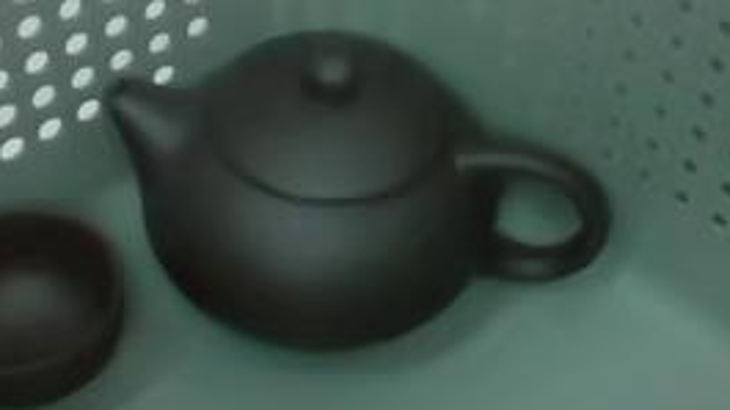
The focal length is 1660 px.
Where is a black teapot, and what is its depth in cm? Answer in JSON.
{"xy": [323, 188], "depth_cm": 36.0}
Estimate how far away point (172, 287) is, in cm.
39.5
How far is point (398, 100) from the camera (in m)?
0.374
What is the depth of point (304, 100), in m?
0.368
